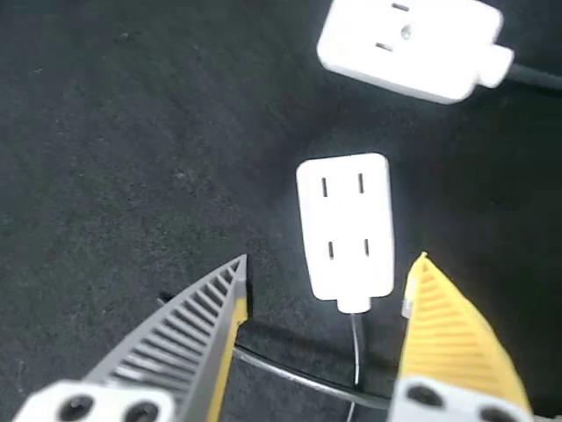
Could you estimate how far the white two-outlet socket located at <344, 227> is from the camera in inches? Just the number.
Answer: 4.9
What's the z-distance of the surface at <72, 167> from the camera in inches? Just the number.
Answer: 6.7
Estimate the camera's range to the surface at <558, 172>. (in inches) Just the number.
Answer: 5.4
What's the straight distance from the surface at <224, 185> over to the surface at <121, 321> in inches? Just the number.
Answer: 3.0
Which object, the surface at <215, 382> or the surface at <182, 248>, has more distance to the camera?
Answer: surface at <182, 248>
